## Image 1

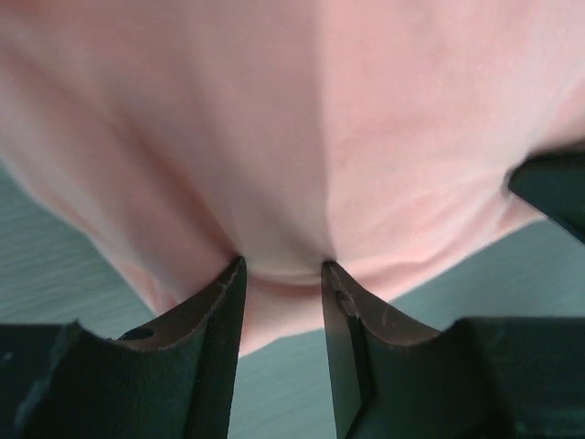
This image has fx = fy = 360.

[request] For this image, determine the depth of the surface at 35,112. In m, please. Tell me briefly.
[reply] Approximately 0.095 metres.
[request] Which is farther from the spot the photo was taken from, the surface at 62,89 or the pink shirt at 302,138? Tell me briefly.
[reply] The pink shirt at 302,138.
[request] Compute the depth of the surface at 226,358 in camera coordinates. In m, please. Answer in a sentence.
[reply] It's roughly 0.100 metres from the lens.
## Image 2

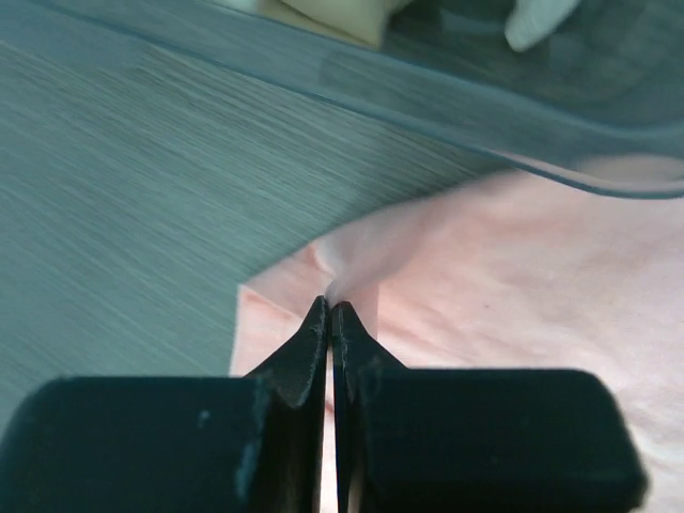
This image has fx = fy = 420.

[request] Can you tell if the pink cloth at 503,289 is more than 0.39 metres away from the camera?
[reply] No
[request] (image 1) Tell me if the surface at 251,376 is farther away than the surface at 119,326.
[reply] Yes
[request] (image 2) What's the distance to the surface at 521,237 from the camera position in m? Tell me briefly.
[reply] 0.183 metres.
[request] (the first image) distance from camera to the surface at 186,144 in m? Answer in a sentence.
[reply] That's 0.113 metres.
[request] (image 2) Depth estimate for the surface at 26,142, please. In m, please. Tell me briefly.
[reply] 0.266 metres, roughly.
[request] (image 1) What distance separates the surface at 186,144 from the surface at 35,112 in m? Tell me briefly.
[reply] Somewhere around 0.040 metres.
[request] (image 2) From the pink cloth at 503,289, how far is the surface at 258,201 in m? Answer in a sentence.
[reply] The distance is about 0.130 metres.
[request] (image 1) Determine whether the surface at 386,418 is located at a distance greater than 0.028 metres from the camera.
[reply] Yes
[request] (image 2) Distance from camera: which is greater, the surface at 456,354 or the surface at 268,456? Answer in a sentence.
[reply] The surface at 456,354 is further.
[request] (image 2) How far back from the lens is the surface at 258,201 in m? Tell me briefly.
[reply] 0.221 metres, roughly.
